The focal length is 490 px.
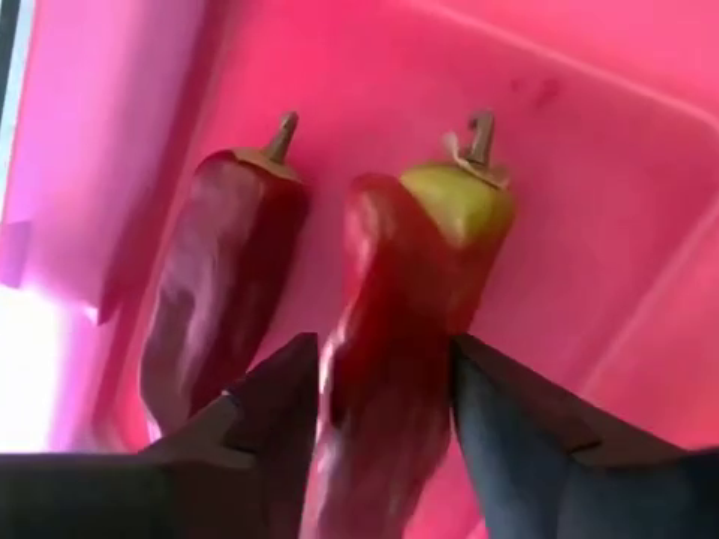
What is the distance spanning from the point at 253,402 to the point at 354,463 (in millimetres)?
47

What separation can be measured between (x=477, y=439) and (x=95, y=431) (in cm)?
18.7

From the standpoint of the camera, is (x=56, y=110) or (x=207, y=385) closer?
(x=56, y=110)

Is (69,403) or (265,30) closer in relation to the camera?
(265,30)

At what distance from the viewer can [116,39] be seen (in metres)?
0.14

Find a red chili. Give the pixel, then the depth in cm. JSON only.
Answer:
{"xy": [396, 345], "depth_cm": 10.4}

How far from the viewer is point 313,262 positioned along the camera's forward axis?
175 millimetres

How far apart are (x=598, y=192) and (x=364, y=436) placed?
0.10m

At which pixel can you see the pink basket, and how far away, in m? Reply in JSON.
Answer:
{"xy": [641, 195], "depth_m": 0.138}

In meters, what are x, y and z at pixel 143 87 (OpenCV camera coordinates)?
(-0.069, -0.058, 0.152)

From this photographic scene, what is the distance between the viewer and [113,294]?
0.610 feet

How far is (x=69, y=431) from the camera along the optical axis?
0.691ft

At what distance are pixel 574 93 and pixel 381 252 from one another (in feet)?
0.27

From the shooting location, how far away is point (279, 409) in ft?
0.22

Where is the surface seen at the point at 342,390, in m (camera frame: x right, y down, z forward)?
(-0.004, 0.026, 0.105)

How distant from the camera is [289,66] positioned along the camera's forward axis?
164 millimetres

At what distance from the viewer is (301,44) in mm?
161

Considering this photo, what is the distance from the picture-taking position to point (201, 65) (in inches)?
6.54

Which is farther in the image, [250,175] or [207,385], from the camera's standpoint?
[207,385]
